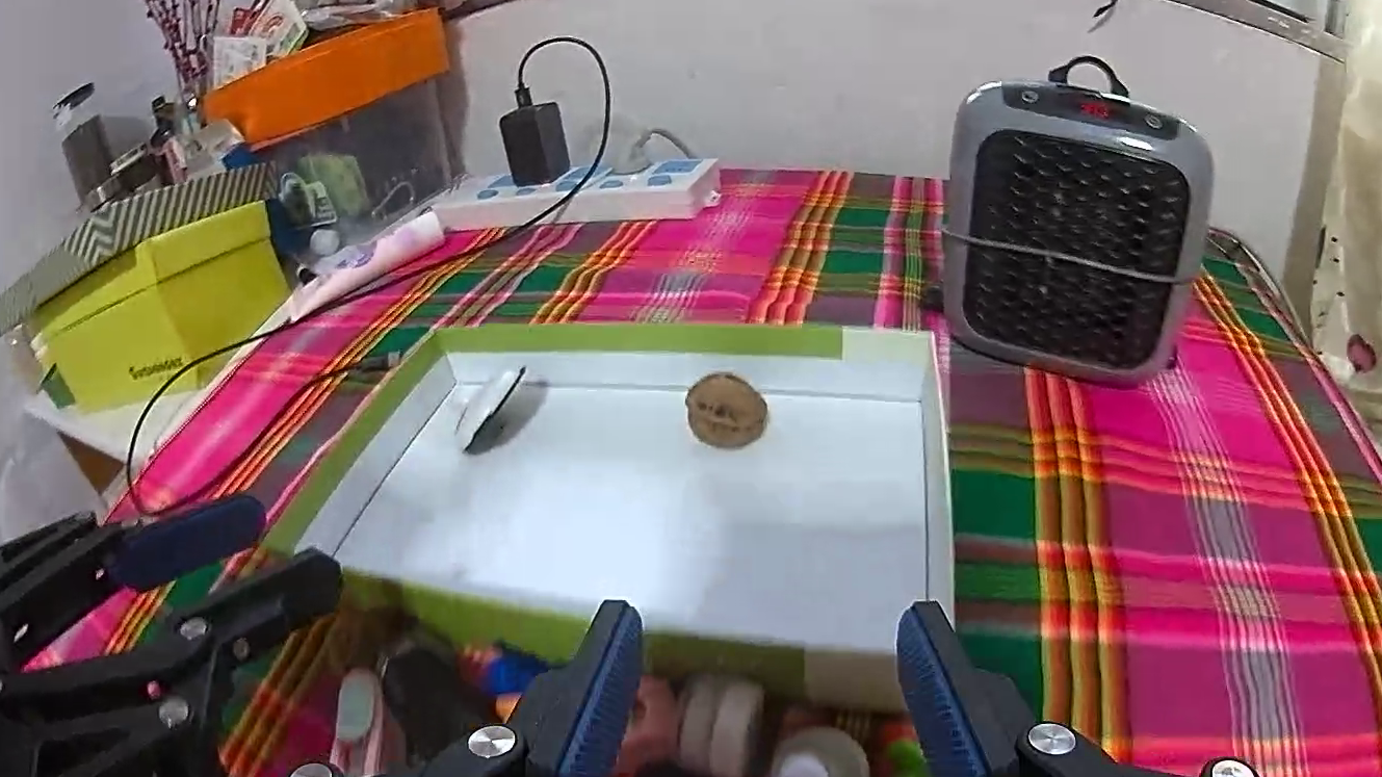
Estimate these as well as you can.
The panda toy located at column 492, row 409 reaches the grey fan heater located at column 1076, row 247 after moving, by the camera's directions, 9.7 in right, 2.7 in up and 0.8 in back.
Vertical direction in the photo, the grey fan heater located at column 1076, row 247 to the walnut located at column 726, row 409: down.
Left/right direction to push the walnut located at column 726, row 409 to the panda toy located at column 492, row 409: left.
